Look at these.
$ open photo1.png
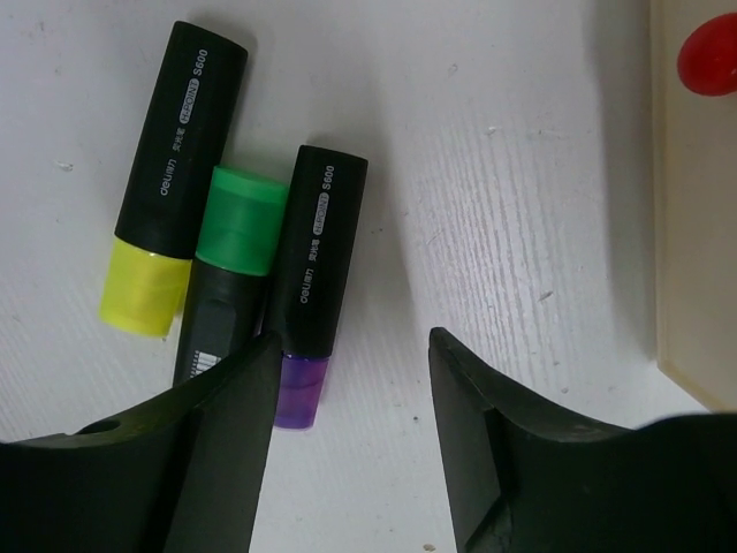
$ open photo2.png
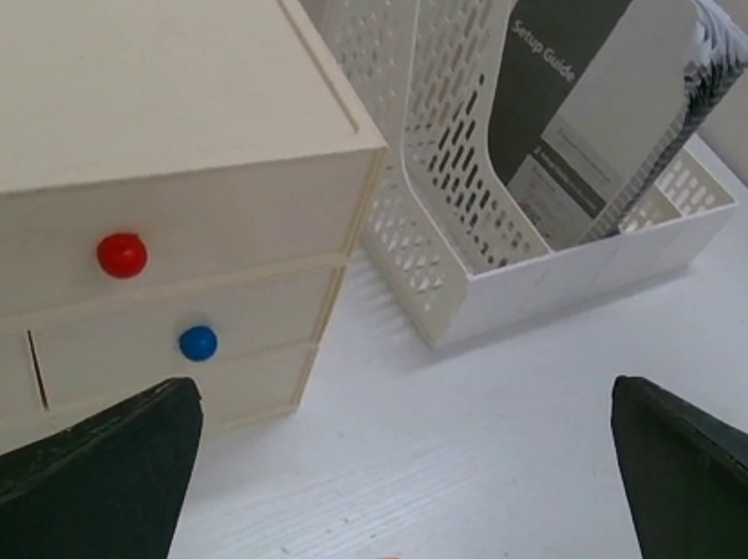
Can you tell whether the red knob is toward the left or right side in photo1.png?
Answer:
right
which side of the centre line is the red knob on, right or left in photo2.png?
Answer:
left
